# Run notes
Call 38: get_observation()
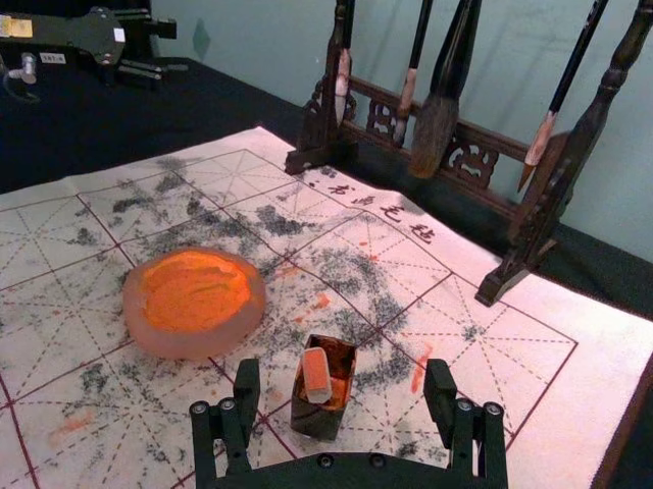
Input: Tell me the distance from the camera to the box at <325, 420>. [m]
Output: 0.195
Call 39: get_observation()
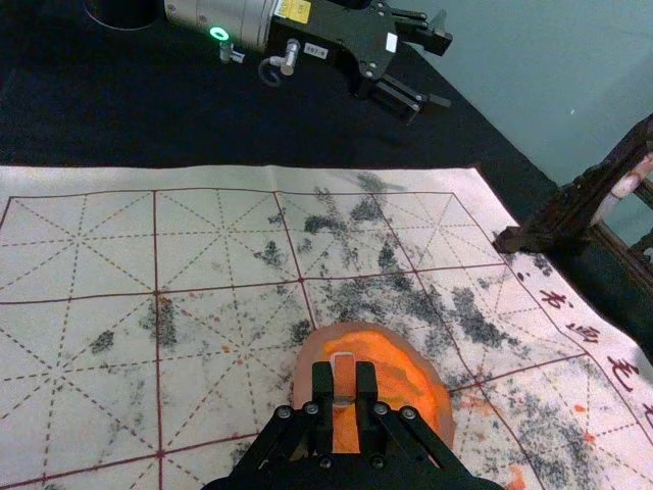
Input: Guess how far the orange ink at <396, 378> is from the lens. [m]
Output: 0.242
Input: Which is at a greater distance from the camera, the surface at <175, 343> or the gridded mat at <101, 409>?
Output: surface at <175, 343>
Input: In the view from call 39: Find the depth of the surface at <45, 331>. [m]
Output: 0.227
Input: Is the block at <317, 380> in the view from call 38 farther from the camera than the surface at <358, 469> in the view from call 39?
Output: Yes
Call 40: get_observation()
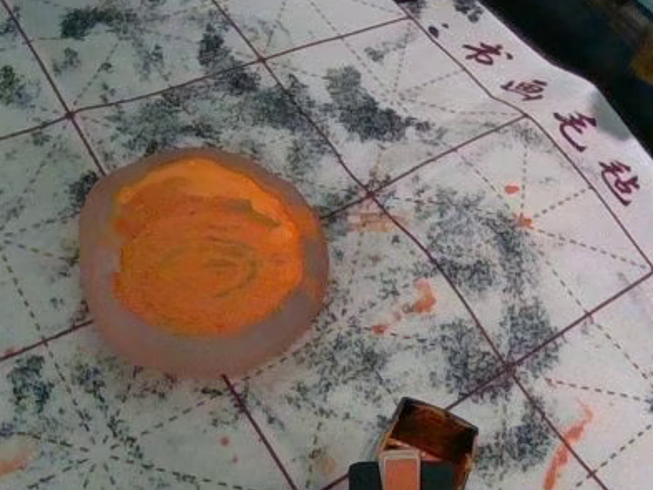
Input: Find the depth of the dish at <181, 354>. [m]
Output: 0.233
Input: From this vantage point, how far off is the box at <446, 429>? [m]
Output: 0.207
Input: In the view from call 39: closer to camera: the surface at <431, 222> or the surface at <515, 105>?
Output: surface at <431, 222>
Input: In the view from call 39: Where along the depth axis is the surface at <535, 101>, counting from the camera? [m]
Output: 0.518
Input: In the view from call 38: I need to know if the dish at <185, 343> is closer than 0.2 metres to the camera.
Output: No
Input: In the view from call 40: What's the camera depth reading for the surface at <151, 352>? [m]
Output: 0.233
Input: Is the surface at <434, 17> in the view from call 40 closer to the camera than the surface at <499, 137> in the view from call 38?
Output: No
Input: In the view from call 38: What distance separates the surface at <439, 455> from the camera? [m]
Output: 0.213
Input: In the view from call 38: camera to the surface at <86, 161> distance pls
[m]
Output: 0.437
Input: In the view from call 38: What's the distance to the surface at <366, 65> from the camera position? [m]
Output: 0.524
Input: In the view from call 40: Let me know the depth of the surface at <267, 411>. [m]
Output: 0.236
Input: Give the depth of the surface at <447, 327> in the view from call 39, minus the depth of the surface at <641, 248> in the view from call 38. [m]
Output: -0.074
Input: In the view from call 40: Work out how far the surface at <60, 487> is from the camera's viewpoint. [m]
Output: 0.214
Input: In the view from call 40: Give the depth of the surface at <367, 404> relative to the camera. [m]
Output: 0.240
